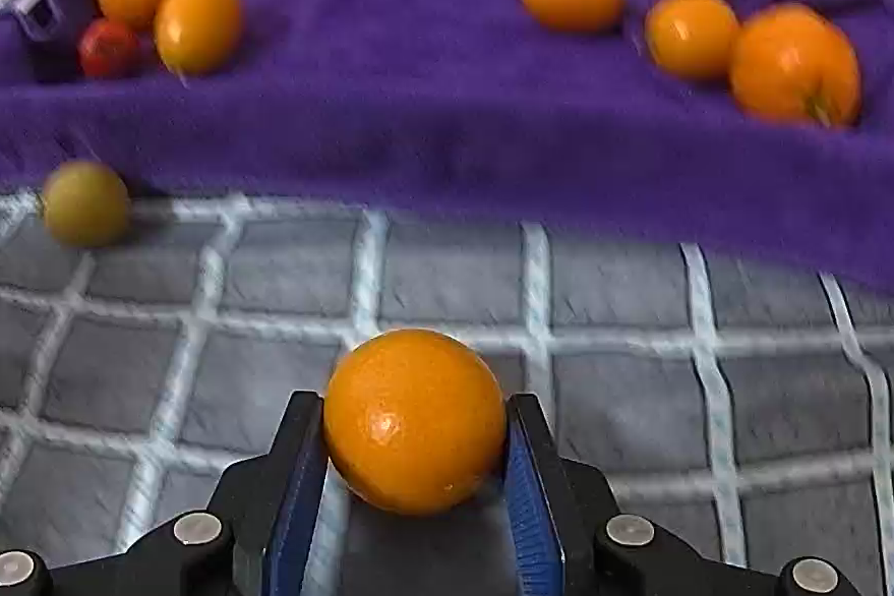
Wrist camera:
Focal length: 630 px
Operator: If depth is the z coordinate along the optical axis, pointing away from the lens, is the depth of the small red fruit at column 110, row 48 higher than that of the orange at column 415, row 420?
(a) yes (b) no
Robot: a
Operator: If you cut the picture in two and binned the half without the green-yellow fruit at column 84, row 202, which half, right or left, did you bin?
(a) right (b) left
Robot: a
Operator: If this were one lens of a stereo pair, which would show the smaller disparity between left and right images: the green-yellow fruit at column 84, row 202 or the orange at column 415, row 420?
(a) the green-yellow fruit (b) the orange
Robot: a
Operator: Looking through the camera, which side of the orange at column 415, row 420 does the green-yellow fruit at column 84, row 202 sit on, left or right?
(a) left (b) right
Robot: a
Operator: If the small red fruit at column 110, row 48 should be pushed toward the orange at column 415, row 420, do the fingers go on its left or right side in the camera image?
(a) left (b) right
Robot: a
